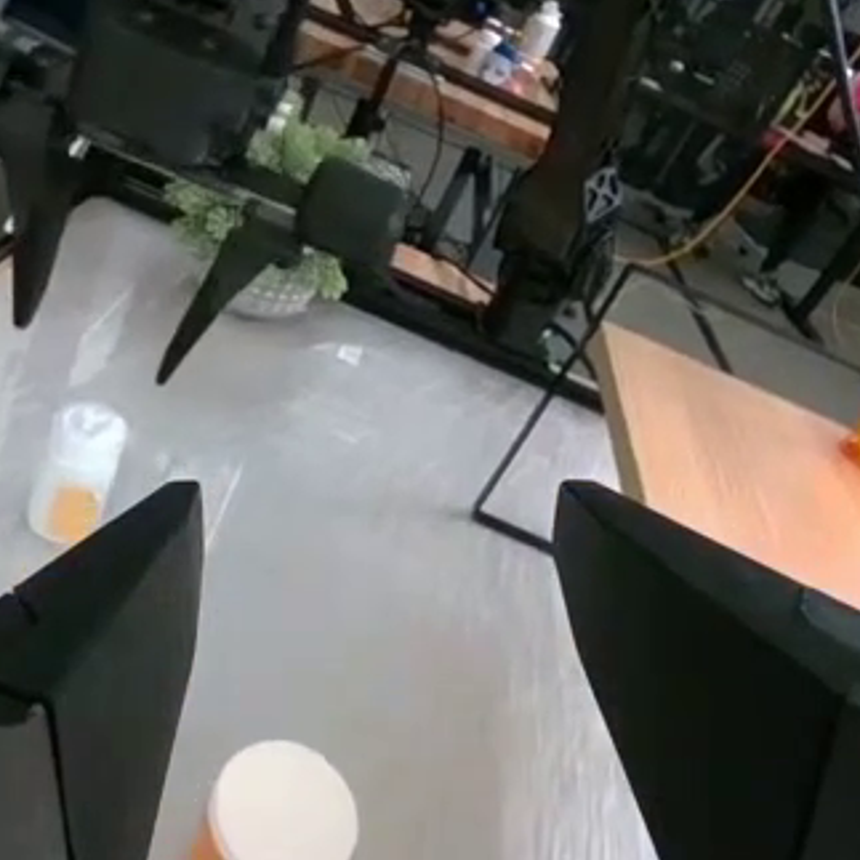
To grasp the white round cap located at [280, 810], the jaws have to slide left.
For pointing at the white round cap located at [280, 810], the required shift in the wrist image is down.
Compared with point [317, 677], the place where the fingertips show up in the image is higher.
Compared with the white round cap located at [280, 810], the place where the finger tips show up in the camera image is higher.
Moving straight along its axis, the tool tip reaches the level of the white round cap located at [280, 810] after 0.096 metres.
